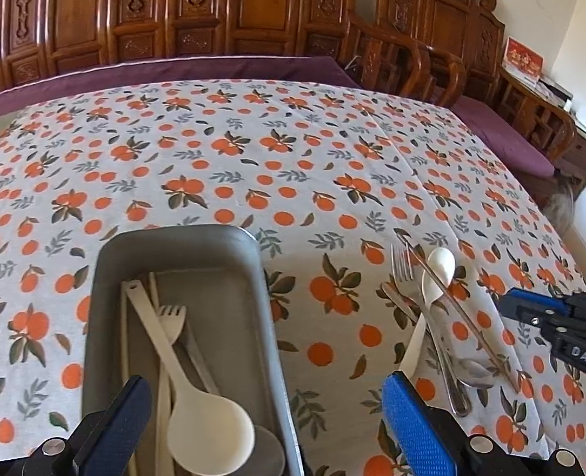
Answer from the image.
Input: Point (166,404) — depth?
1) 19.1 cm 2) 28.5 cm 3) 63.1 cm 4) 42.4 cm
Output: 1) 19.1 cm
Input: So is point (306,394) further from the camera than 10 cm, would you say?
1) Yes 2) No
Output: 1) Yes
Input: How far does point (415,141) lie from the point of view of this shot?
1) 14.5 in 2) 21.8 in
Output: 2) 21.8 in
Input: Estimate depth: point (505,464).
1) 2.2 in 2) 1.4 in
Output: 1) 2.2 in
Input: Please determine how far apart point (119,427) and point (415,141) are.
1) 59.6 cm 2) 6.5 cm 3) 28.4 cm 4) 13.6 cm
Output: 1) 59.6 cm
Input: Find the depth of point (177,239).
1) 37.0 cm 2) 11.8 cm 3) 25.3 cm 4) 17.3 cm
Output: 3) 25.3 cm
